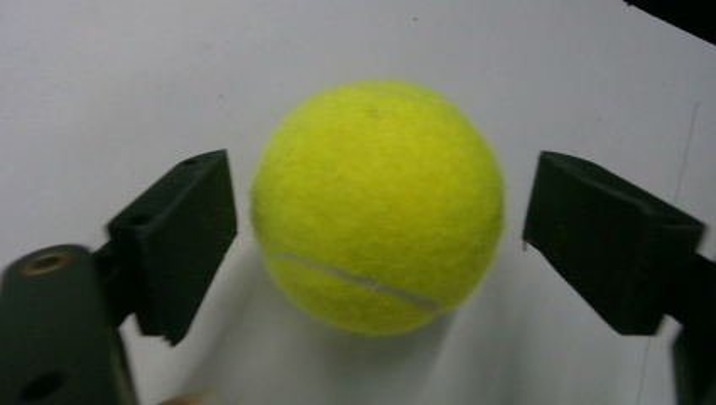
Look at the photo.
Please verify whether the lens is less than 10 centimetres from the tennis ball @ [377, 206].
Yep.
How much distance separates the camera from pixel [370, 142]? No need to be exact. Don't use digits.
Seven centimetres.
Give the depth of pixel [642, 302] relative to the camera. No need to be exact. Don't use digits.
Seven centimetres.
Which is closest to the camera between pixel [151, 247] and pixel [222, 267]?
Pixel [151, 247].
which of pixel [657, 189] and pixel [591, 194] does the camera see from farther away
Pixel [657, 189].
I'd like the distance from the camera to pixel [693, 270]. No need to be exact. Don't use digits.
Six centimetres.
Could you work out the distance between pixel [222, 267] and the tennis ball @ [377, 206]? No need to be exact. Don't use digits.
Seven centimetres.
